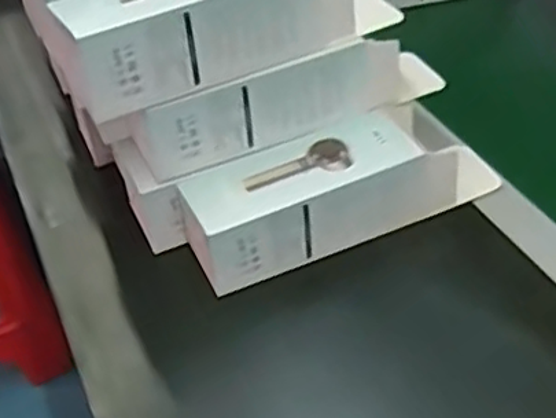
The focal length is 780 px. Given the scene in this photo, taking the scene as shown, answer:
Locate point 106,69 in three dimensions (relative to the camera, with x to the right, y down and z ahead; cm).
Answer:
(-10.1, -8.2, 45.3)

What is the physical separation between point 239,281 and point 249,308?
0.025 meters

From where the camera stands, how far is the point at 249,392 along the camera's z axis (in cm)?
51.1

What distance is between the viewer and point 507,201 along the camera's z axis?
1.911 feet

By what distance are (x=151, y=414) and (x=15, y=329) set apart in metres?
0.894

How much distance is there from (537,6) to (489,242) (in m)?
0.448

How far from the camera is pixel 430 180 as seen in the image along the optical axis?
1.804 feet

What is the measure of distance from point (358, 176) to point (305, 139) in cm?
5.2

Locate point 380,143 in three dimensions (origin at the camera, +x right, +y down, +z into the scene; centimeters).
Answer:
(7.1, -4.5, 53.7)

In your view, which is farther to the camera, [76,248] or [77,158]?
[77,158]

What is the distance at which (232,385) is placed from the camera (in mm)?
516

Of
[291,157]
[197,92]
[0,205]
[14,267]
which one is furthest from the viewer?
[14,267]

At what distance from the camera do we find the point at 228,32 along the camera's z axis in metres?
0.483

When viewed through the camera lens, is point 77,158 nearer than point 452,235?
No

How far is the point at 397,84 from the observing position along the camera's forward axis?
0.567 meters

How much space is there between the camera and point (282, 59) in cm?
51.5

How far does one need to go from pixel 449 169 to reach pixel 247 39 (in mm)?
172

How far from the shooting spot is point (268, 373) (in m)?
0.514

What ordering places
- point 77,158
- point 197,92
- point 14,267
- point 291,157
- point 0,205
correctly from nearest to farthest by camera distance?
point 197,92, point 291,157, point 77,158, point 0,205, point 14,267

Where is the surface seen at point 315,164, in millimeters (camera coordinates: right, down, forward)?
(25, -30, 529)

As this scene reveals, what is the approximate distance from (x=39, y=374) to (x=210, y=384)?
96.4cm

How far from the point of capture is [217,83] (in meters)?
0.499

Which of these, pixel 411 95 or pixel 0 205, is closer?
pixel 411 95
